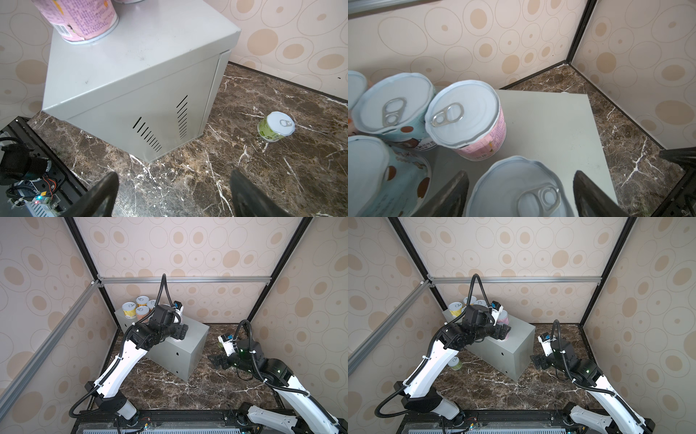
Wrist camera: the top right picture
1. What move in the plane perpendicular to the gripper's axis makes the tool tip face the blue can located at [393, 105] head-on?
A) 13.5 cm left / 3.3 cm down B) 13.5 cm left / 3.3 cm up C) 13.5 cm right / 3.3 cm up D) 13.5 cm right / 3.3 cm down
B
2. what's the forward distance to the blue can located at [393, 105] from the fingertips along the gripper's axis
A) 5.8 cm B) 10.7 cm
A
